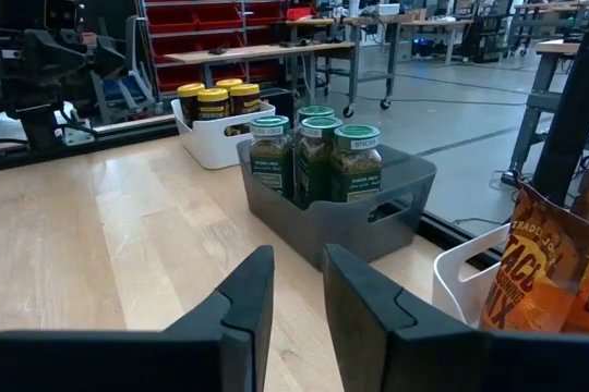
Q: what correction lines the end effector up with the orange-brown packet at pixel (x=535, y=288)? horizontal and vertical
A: right: 13.8cm, down: 5.7cm
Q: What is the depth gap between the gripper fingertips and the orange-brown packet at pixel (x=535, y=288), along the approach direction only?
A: 6.6cm
